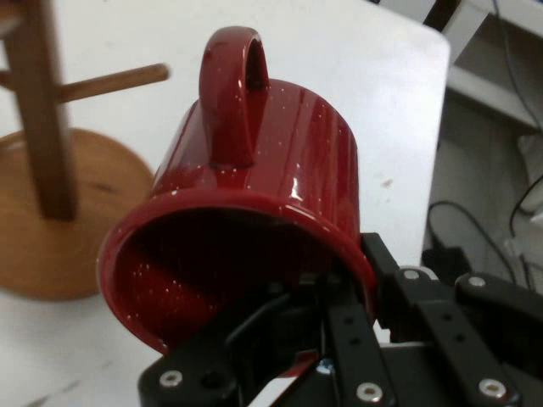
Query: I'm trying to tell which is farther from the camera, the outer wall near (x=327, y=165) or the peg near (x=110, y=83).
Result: the peg
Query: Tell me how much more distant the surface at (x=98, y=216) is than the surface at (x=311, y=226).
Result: 244 mm
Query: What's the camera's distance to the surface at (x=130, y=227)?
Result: 151 mm
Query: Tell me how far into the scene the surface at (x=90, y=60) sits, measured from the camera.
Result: 491 mm
